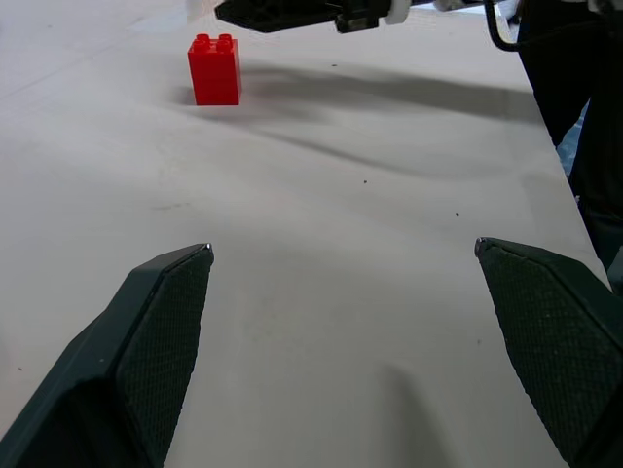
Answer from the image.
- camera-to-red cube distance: 0.256 m
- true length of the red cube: 0.046 m
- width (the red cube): 0.033 m
